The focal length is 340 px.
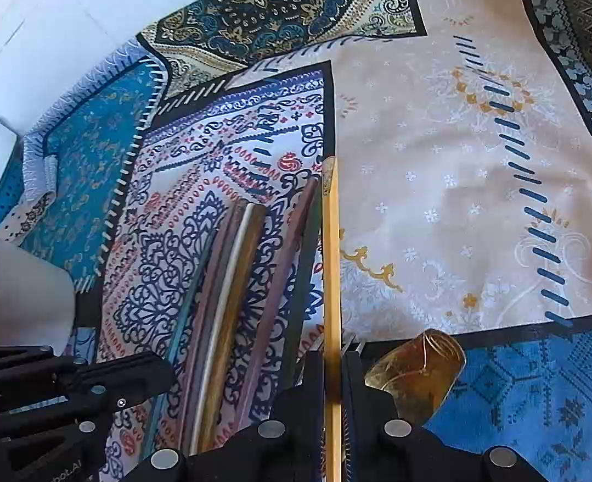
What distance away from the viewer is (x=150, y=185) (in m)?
0.241

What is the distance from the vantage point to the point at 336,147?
0.613 ft

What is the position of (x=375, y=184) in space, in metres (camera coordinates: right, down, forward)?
(0.040, -0.029, 0.168)

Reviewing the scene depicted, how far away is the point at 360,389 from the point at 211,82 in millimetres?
276

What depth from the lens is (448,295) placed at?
0.135 m

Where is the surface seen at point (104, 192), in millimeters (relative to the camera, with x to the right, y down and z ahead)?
(-172, -48, 268)

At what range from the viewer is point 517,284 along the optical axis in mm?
125

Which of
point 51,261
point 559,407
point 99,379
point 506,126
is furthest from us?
point 51,261

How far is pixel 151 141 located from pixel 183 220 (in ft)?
0.351

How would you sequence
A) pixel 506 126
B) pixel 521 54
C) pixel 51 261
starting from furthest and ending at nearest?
pixel 51 261 → pixel 521 54 → pixel 506 126

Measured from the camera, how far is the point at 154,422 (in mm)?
163

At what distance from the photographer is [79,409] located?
0.103 metres

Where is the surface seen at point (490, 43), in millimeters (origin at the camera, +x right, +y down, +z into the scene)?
(135, -149, 186)

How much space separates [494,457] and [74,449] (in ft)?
0.414

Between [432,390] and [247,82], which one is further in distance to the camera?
[247,82]

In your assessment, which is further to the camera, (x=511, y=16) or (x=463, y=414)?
(x=511, y=16)

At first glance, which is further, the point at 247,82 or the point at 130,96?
the point at 130,96

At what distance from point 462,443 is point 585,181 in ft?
0.465

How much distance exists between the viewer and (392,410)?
8.2cm

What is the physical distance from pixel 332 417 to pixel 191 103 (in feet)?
0.872

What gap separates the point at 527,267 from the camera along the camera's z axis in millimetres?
125

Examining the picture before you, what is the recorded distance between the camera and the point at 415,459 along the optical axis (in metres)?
0.059

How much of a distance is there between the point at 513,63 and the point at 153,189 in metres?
0.272
